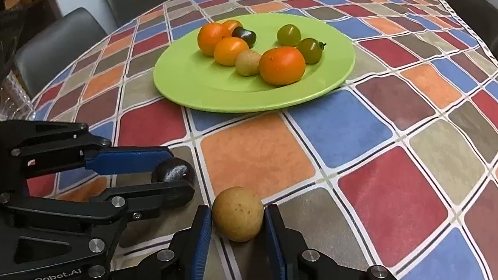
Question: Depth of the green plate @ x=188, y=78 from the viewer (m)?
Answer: 0.227 m.

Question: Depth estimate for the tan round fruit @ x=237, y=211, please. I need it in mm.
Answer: 113 mm.

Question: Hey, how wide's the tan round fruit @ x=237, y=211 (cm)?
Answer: 2.7 cm.

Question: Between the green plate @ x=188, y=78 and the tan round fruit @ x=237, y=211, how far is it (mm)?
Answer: 162 mm.

